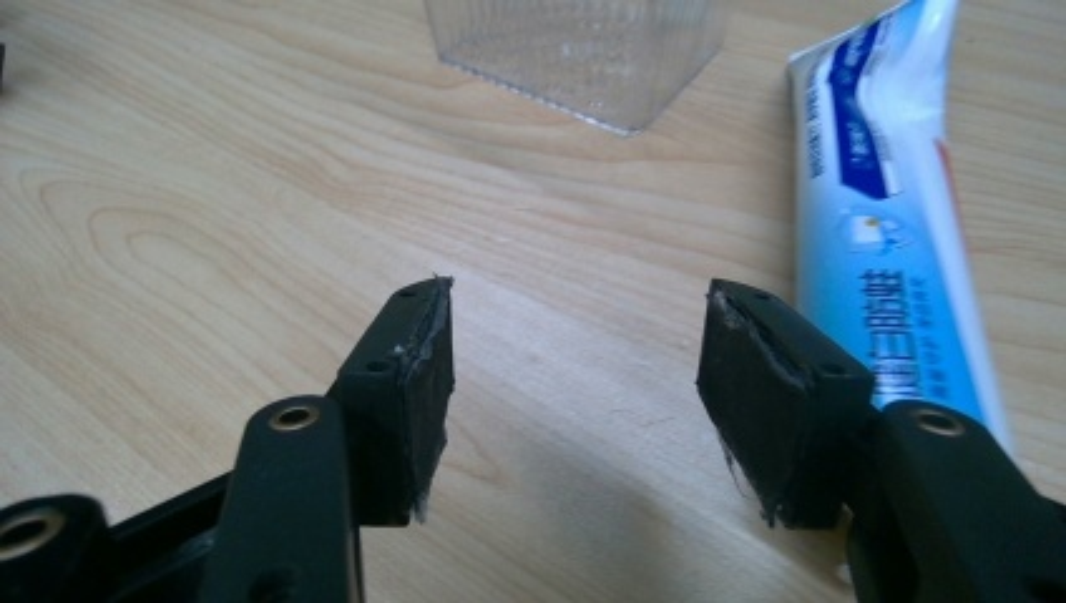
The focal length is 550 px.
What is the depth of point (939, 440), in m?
0.063
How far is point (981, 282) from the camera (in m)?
0.158
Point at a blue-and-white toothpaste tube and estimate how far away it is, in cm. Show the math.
Location: (883, 272)
Endpoints: (798, 244), (958, 225)
Apparent span = √((958 - 798)² + (244 - 225)²) = 161 px
Actual span ≈ 3.8 cm
Distance from the camera = focal length × actual span / apparent span = 550 × 3.8 / 161 = 13.0 cm
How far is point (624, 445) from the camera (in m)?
0.136
